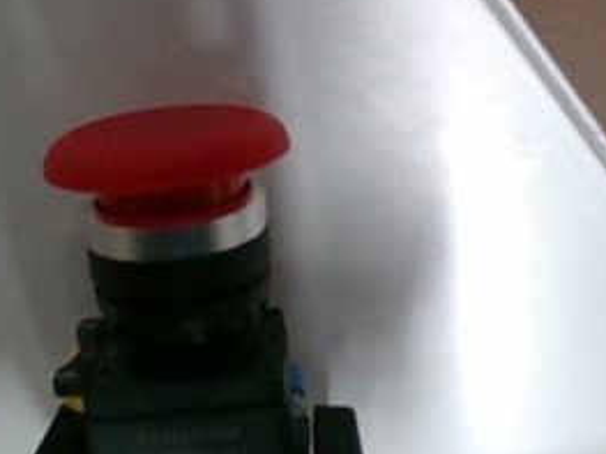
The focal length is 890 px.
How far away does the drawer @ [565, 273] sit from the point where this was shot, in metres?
0.174 m
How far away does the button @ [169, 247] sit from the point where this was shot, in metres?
0.133 m
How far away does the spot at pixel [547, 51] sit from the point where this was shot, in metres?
0.170 m
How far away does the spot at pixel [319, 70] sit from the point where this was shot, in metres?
0.159 m
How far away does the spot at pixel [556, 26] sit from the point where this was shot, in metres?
0.169 m
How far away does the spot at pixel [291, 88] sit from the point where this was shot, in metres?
0.160 m
